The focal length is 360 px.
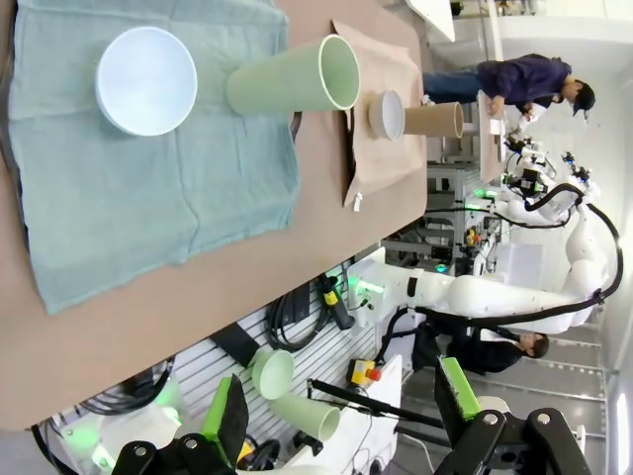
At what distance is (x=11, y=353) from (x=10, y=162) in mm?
188

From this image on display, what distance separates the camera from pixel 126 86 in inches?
11.73

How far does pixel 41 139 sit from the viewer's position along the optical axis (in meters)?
0.26

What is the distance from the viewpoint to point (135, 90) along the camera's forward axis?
30.6 centimetres

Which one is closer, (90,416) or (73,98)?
(73,98)

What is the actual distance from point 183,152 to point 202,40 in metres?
0.14

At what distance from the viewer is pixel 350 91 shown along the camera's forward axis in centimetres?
39.0

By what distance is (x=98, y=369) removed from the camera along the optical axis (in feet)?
1.12

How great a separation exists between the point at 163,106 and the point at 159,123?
19mm

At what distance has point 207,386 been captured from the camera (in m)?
0.71

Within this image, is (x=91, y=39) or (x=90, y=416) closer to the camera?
(x=91, y=39)

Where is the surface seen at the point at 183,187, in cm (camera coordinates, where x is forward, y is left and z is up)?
(39.2, 14.7, 6.6)

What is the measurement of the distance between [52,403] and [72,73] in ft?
1.13

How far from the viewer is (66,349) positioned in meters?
0.31

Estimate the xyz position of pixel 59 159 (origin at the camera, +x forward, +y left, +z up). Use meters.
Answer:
(0.279, 0.242, 0.082)

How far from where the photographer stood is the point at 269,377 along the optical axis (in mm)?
805

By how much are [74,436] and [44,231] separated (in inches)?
13.90

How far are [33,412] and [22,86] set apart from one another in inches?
12.89

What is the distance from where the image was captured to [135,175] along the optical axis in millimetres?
343

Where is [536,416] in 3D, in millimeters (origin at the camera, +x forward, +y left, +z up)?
(84, -68, -51)

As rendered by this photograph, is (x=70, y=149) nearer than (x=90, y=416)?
Yes
